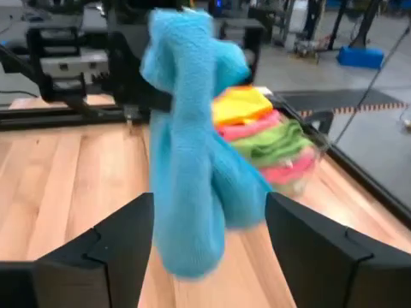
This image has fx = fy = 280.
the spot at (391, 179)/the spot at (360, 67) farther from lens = spot at (360, 67)
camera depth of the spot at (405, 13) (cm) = 622.6
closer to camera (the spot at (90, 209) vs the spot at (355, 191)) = spot at (90, 209)
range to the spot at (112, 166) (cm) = 53.3
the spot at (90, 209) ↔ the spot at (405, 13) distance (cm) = 797.4
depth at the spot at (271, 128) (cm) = 48.3
